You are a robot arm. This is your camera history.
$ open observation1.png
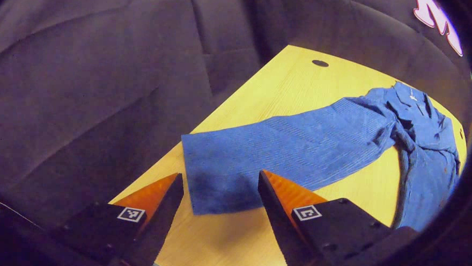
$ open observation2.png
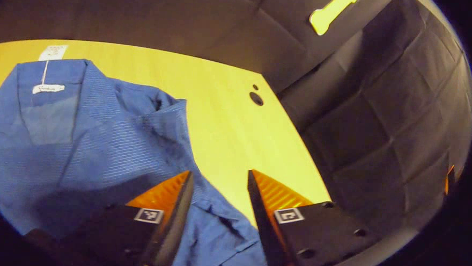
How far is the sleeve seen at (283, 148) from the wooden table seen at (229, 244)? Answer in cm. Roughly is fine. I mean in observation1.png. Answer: 16 centimeters.
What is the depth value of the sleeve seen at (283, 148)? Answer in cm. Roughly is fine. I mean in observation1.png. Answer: 24 centimeters.
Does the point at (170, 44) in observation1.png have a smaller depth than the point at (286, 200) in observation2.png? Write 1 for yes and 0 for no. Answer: 0
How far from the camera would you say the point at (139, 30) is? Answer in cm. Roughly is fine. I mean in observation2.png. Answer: 23 centimeters.
